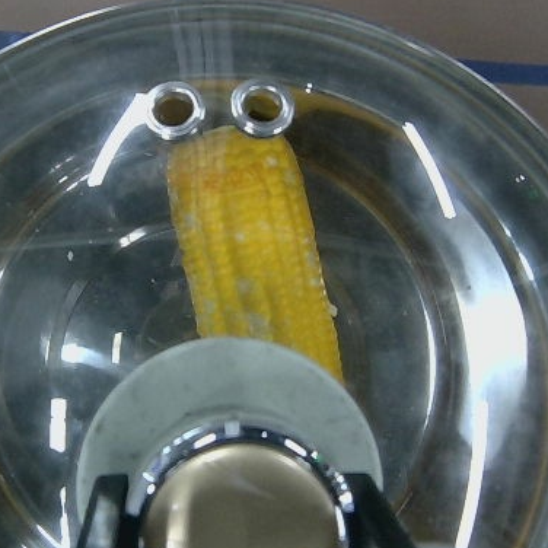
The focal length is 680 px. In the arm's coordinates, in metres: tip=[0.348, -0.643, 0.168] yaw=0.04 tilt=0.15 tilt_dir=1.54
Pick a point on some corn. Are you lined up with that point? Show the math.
Corn: pixel (239, 204)
Spot straight below the gripper: (232, 510)
Offset right in the picture ≈ 0.009 m
Offset up in the picture ≈ 0.081 m
Picture right, in the arm's axes = (cos(yaw), sin(yaw)) = (cos(0.04), sin(0.04)) = (0.999, 0.040)
Picture up, in the arm's axes = (-sin(yaw), cos(yaw)) = (-0.040, 0.999)
Move = offset right × picture right + offset up × picture up = 0.009 × (0.999, 0.040) + 0.081 × (-0.040, 0.999) = (0.006, 0.081) m
Goal = tip + move = (0.348, -0.643) + (0.006, 0.081) = (0.354, -0.562) m
Distance to move = √(0.006² + 0.081²) = 0.081 m
Lined up (within 0.02 m)? 0.081 ≥ 0.02, so no
